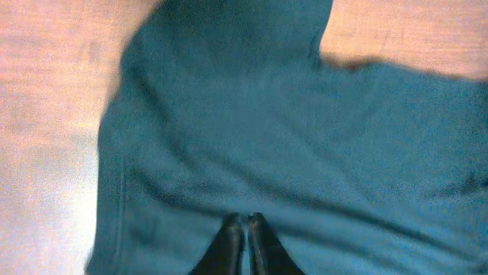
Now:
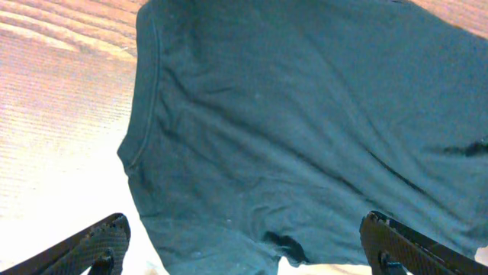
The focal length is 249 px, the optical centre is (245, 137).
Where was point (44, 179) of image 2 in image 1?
out of view
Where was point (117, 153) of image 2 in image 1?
out of view
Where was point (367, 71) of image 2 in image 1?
[278, 74]
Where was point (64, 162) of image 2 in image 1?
out of view
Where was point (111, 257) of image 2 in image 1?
on the gripper
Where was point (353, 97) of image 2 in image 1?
[270, 108]
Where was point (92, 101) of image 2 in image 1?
out of view
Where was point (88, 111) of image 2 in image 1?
out of view
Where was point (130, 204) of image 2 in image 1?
out of view
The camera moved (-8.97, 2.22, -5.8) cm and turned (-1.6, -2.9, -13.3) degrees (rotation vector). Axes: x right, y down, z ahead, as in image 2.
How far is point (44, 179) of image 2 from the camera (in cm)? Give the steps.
Match in image 1: out of view, so can't triangulate
Depth ~ 26.5 cm
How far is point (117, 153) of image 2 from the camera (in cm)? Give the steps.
Match in image 1: out of view, so can't triangulate
Depth ~ 27.1 cm
